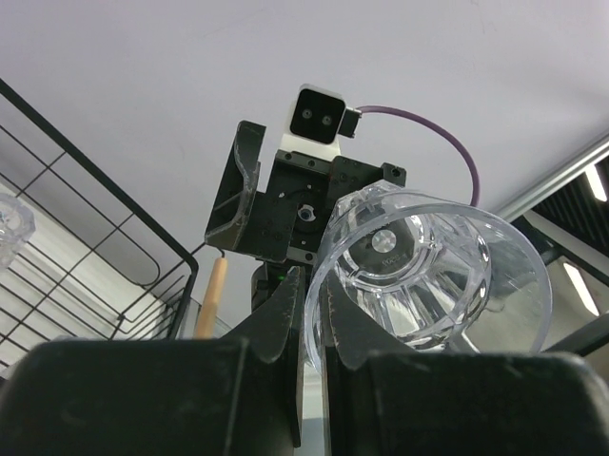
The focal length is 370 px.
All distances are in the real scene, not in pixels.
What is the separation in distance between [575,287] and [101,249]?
447.8cm

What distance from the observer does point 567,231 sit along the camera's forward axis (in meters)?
3.696

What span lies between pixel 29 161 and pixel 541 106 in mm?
867

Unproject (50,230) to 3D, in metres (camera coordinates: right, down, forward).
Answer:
(-0.393, 0.003, 0.559)

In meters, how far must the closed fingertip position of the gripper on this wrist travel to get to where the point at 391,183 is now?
0.167

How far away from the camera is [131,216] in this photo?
1.897 feet

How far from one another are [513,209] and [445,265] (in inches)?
25.85

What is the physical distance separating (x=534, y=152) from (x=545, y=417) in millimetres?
803

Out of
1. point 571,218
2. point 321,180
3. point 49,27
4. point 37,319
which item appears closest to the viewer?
point 321,180

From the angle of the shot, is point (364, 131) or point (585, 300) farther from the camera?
point (585, 300)

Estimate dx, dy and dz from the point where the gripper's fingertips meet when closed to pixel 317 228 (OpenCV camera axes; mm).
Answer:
(5, -19, 149)

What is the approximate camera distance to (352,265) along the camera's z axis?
0.661 feet

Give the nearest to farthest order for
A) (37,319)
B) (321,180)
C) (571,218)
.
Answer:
(321,180), (37,319), (571,218)

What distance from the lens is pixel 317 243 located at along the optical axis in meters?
0.294

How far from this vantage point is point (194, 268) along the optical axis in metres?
0.550

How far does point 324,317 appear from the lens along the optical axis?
0.308 feet

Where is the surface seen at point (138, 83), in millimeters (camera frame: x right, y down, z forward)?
(-266, -227, 573)

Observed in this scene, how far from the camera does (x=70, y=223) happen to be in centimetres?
59.6

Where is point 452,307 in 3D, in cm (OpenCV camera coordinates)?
(6.8, 3.7, 17.5)

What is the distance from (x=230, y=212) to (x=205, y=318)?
202mm

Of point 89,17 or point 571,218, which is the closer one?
point 89,17

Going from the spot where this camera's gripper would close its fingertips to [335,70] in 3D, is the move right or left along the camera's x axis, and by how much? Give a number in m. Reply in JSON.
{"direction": "right", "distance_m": 0.041}

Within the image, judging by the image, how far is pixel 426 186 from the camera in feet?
2.322

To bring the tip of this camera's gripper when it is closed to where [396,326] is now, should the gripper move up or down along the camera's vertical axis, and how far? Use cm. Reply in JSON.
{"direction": "down", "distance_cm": 2.8}

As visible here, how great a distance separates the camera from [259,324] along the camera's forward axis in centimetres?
8.8

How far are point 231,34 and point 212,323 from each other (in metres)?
0.424

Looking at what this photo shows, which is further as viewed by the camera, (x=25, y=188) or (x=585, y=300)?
(x=585, y=300)
